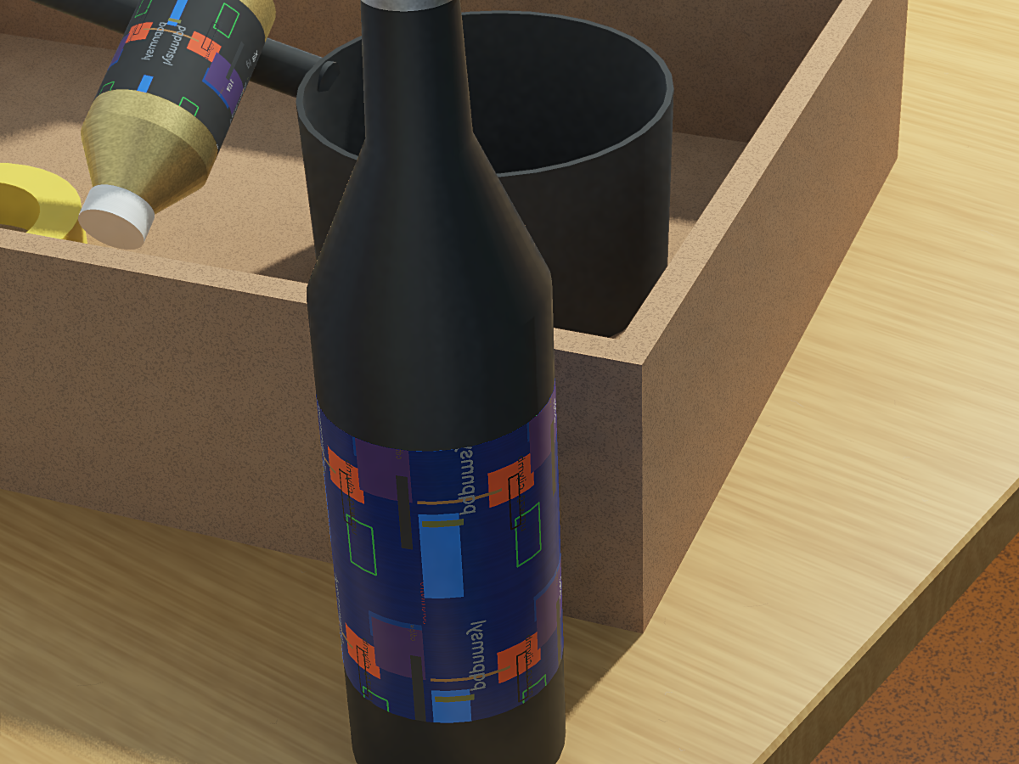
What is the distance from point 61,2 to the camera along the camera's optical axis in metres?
1.06

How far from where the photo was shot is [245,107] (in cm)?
120.7

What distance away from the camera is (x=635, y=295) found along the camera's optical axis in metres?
1.00

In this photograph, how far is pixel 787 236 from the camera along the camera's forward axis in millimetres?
936

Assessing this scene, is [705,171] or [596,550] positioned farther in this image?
[705,171]

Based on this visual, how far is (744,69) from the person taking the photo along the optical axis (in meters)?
1.13

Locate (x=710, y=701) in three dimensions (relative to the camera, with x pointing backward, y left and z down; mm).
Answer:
(-798, -72, 115)

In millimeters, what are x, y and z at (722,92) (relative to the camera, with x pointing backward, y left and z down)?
(-1141, -109, -149)

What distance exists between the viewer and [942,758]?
2031mm

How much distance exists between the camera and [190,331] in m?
0.84

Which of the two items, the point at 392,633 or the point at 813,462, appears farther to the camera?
the point at 813,462

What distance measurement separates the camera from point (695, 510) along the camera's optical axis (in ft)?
2.86

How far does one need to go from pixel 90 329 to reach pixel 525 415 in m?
0.24

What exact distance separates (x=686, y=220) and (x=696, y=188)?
3.2cm

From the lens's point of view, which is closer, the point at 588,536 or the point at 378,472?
the point at 378,472

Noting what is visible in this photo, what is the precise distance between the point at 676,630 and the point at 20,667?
9.65 inches

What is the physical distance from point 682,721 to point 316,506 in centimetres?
16.9
